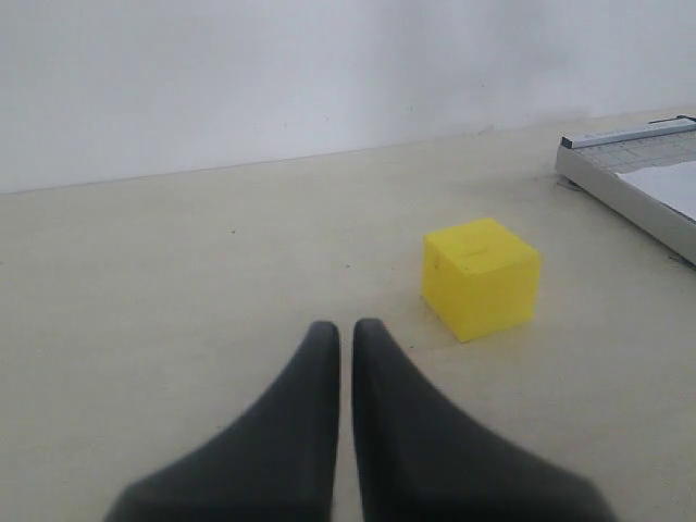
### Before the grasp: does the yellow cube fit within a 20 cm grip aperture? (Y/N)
Y.

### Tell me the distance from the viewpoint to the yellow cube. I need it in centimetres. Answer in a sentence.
The yellow cube sits 36.2 cm from the camera.

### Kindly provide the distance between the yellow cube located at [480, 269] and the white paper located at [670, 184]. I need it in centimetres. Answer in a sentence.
As the crow flies, the yellow cube located at [480, 269] to the white paper located at [670, 184] is 26.7 cm.

